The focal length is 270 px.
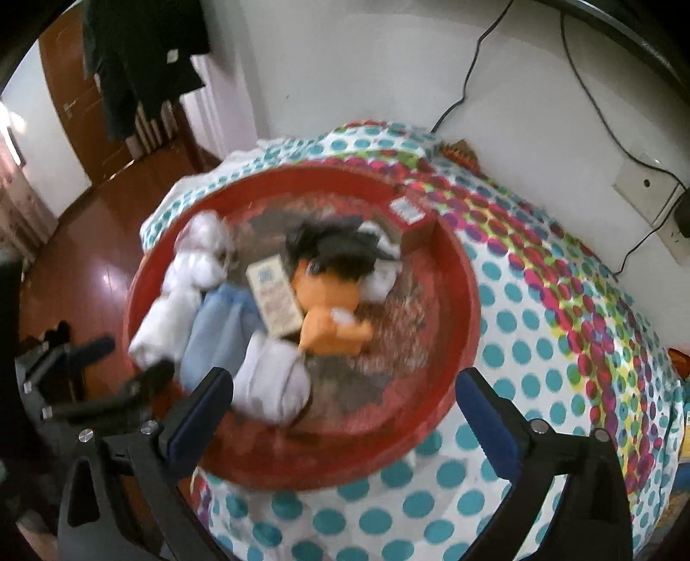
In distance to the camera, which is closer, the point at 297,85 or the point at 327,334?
the point at 327,334

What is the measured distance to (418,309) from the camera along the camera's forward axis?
9.07 inches

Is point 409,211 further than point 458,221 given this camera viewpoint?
No

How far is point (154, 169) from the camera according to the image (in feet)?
5.041

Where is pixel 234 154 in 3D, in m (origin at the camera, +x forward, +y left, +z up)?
(0.609, 0.301, 0.379)

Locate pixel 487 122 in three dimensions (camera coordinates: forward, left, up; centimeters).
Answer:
(29.3, -21.2, 25.4)

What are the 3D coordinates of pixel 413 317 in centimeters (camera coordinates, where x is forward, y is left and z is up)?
(22.6, -6.0, -2.1)

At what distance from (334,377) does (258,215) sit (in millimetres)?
208

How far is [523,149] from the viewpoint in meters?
0.277

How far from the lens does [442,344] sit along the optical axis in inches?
8.26

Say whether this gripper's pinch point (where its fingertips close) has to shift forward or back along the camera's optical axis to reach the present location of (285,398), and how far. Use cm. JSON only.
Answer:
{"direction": "forward", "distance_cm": 2.2}

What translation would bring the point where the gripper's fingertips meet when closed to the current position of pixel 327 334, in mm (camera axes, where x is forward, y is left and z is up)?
(41, 12, 10)

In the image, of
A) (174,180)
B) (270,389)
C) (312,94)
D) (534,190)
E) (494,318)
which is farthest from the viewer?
(174,180)

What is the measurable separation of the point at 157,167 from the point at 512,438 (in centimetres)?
238.7

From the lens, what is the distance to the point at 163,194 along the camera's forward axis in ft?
4.334

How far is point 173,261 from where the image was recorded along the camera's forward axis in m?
0.217

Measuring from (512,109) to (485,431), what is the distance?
394 millimetres

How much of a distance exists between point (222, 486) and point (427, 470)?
0.157 m

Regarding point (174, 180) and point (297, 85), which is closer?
point (297, 85)

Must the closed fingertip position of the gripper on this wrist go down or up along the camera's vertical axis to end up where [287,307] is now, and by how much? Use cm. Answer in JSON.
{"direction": "up", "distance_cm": 2.6}

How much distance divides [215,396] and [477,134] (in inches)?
17.59

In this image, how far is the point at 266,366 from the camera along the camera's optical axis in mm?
159

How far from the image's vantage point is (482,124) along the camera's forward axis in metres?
0.301

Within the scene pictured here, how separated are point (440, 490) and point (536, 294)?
22.2cm

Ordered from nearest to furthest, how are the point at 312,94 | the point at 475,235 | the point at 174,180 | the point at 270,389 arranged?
the point at 270,389
the point at 475,235
the point at 312,94
the point at 174,180

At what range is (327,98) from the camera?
1.594ft

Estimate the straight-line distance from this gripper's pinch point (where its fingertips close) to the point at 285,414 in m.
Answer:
0.059
